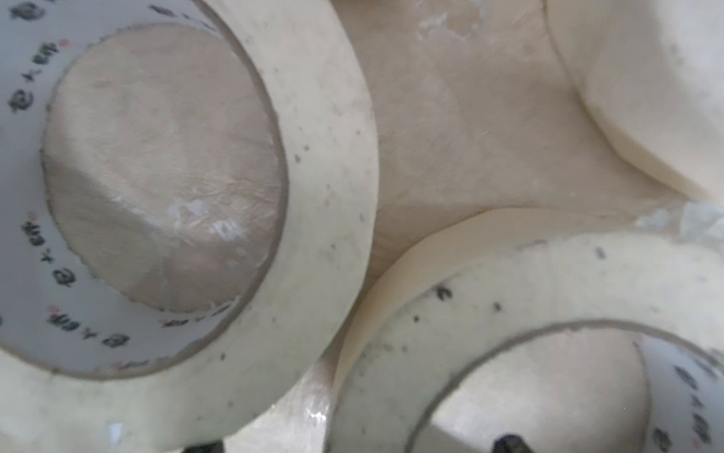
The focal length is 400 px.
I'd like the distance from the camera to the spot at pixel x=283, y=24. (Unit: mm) Around 79 mm.
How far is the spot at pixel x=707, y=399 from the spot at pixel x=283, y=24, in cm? Best guess: 12.4 cm.
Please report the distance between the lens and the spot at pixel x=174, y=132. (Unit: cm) 11.2 cm or so.
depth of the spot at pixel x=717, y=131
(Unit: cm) It's 8.0 cm away.
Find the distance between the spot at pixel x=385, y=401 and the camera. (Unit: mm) The depth is 80 mm.
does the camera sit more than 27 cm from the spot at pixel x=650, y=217 no
